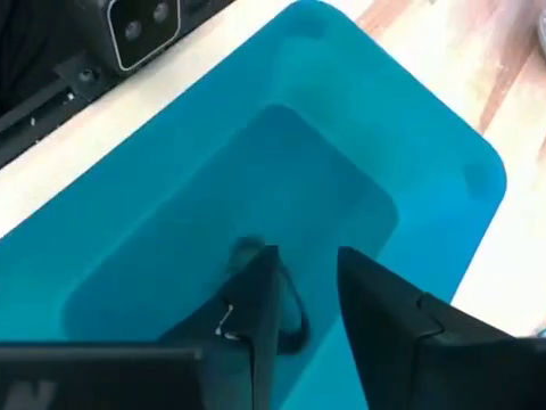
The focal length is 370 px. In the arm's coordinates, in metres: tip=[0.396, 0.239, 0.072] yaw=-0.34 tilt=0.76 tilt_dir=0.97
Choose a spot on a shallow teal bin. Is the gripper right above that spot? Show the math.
Shallow teal bin: at (307, 153)
Spot straight below the gripper: (263, 299)
Gap right in the picture ≈ 0.024 m
Gap up in the picture ≈ 0.084 m
Picture right, in the arm's axes = (cos(yaw), sin(yaw)) = (cos(-0.34), sin(-0.34)) = (0.943, -0.333)
Picture up, in the arm's axes = (-sin(yaw), cos(yaw)) = (0.333, 0.943)
Move = gap right × picture right + gap up × picture up = 0.024 × (0.943, -0.333) + 0.084 × (0.333, 0.943) = (0.051, 0.071) m
Goal = tip + move = (0.396, 0.239) + (0.051, 0.071) = (0.447, 0.310) m
Distance to move = √(0.051² + 0.071²) = 0.087 m
Lined up (within 0.02 m)? 0.087 ≥ 0.02, so no
